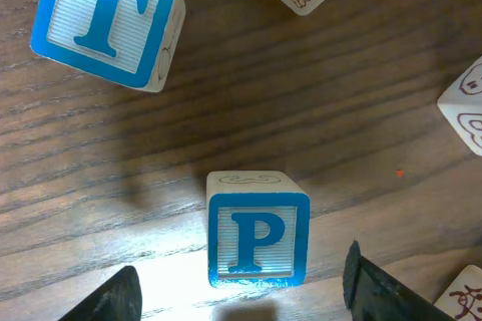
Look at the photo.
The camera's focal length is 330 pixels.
How far should the end effector advance along its axis to be level with the blue-framed cube at (106, 33) (centimeters)? Just the number.
1.4

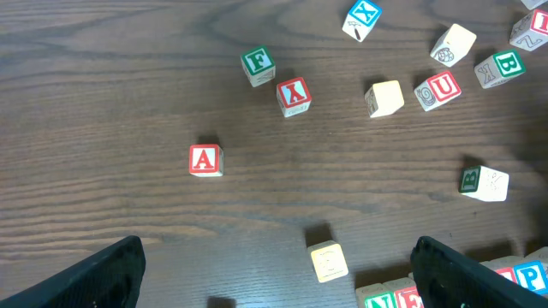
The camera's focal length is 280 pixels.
How far should the end effector advance along its axis to be level with the yellow-faced cube at (326, 251) (centimeters)? Just the number.
13.2

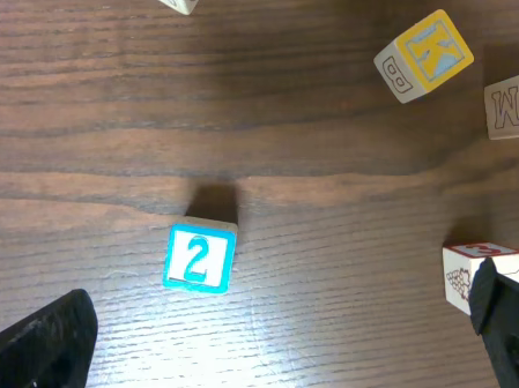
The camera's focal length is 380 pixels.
How far should the end effector advance along its axis to be level with the white cube at (465, 256) (centimeters)? Just the number.
8.2

